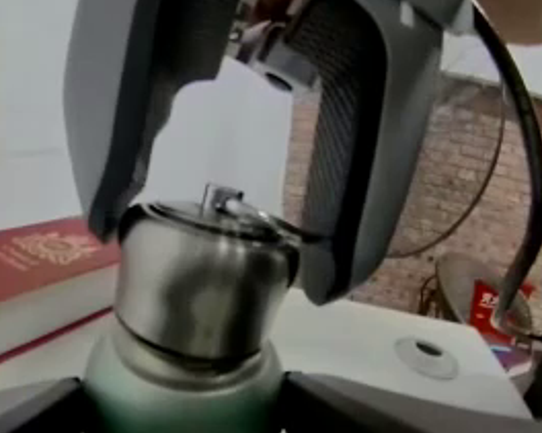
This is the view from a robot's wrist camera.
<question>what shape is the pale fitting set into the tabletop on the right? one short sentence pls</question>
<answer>It's a round disc with a dark opening in it.</answer>
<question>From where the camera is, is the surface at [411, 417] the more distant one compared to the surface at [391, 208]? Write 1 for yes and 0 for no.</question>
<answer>0</answer>
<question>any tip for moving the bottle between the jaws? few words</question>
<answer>Keep it upright, grip firmly.</answer>
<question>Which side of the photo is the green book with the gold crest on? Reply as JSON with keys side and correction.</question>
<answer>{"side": "left", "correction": "the book with the gold crest is red, not green"}</answer>
